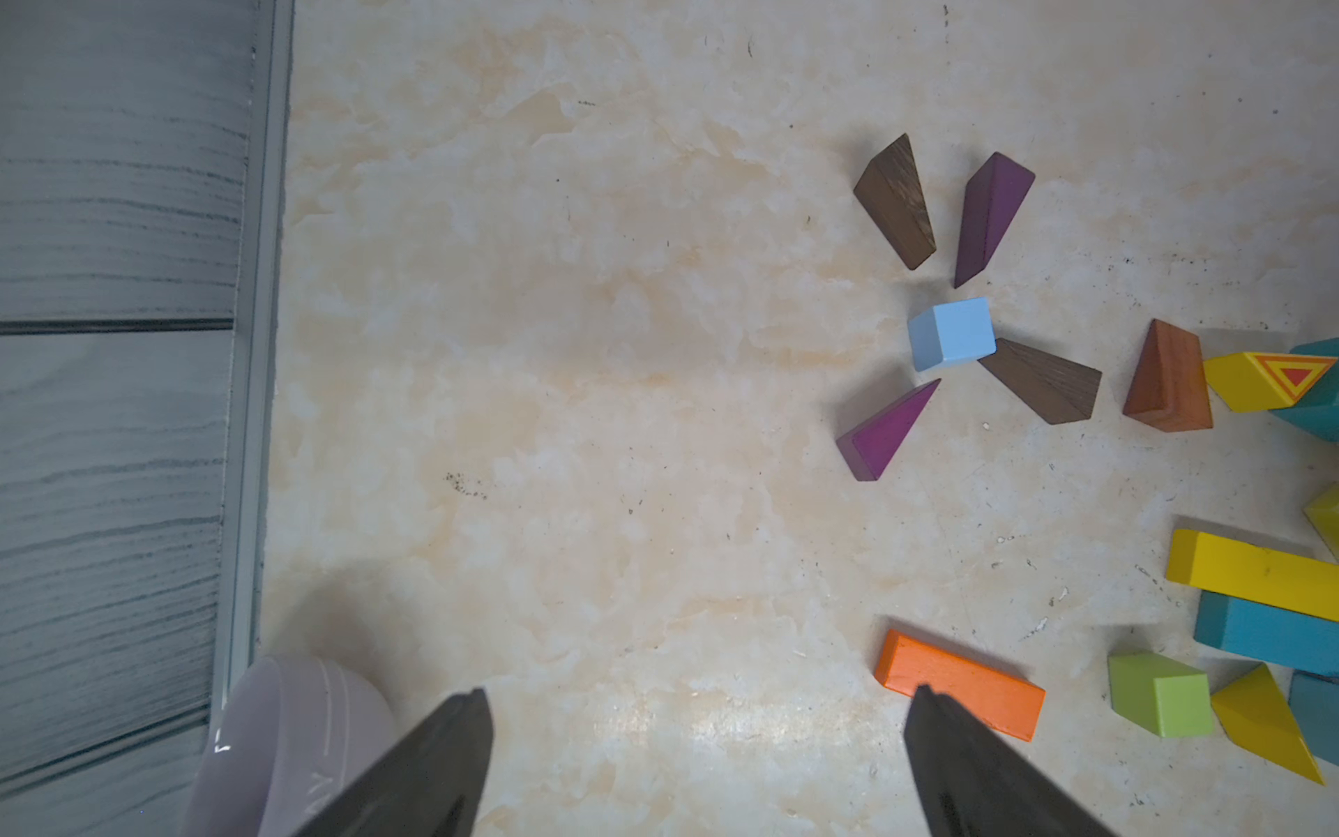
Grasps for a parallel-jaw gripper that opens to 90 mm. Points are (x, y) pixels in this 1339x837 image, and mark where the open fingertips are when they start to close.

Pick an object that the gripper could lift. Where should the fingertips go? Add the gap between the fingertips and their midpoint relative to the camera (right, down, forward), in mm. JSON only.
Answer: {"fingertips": [[948, 226], [1014, 238]], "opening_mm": 40, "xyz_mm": [175, -118, 278]}

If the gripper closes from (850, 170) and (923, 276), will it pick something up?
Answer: Yes

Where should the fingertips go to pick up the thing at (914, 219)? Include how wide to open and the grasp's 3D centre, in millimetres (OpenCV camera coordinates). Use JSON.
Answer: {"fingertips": [[835, 229], [944, 209]], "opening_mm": 65, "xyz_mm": [121, -125, 278]}

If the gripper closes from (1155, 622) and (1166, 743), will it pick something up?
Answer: Yes

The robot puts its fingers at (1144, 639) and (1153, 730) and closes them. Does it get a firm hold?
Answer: Yes

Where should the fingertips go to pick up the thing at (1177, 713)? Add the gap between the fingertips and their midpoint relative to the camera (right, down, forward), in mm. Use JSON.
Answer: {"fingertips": [[1140, 633], [1141, 736]], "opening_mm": 54, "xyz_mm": [260, 128, 267]}

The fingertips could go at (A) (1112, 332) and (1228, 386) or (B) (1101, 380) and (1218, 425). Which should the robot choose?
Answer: B

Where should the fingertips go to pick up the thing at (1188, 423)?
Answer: [[1107, 342], [1216, 450]]

